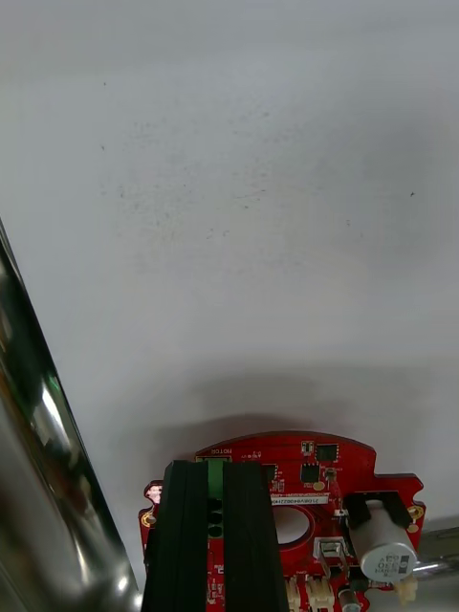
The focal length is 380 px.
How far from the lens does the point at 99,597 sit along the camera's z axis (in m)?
0.141

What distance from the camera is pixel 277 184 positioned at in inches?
3.65

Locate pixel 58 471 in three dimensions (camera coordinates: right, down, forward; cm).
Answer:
(-5.2, 5.6, 12.0)

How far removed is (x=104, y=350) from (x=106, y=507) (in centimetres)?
6.6

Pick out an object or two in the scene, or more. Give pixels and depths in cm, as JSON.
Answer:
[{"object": "board", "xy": [315, 478], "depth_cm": 11.5}]

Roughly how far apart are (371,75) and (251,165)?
0.033m

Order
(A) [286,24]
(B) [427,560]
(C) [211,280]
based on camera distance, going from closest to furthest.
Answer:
(A) [286,24] → (C) [211,280] → (B) [427,560]

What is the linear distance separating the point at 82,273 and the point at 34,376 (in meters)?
0.035

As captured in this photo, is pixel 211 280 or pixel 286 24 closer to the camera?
pixel 286 24

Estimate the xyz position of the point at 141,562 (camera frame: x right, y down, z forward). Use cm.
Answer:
(-3.2, 10.8, 15.1)

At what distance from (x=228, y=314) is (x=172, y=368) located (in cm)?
2.4

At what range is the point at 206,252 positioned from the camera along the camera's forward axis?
98mm

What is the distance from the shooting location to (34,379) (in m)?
0.107

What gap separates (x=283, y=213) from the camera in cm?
9.6

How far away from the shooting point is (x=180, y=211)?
0.306 ft

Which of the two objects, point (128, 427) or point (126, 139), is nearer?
point (126, 139)

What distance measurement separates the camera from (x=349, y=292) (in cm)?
10.7

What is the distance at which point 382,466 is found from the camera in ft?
0.457
